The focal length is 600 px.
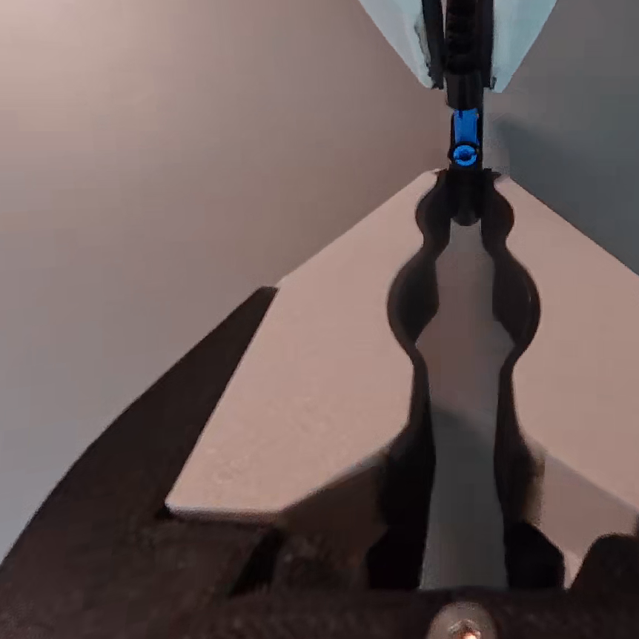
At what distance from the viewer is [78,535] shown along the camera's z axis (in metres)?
0.073

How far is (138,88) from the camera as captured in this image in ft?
0.571

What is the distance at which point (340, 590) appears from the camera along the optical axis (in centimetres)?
6.4

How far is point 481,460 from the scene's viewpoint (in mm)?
155

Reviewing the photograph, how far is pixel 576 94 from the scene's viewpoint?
15.7cm

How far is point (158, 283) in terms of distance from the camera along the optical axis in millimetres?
170

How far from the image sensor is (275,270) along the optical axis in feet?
0.544
